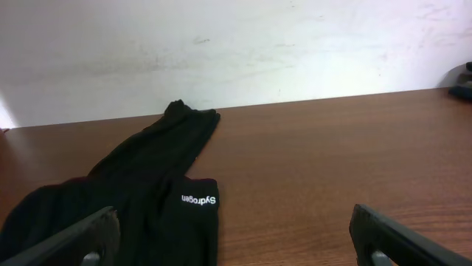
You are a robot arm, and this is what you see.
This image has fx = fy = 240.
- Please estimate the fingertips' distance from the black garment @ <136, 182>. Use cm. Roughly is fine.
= 30
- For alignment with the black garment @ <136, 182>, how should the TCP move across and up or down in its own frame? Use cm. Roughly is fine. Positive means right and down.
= [-15, 15]
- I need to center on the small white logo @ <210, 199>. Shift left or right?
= left
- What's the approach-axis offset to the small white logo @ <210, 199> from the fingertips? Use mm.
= 178
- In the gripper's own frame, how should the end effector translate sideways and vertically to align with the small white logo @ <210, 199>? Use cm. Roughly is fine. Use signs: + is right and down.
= [-3, 15]
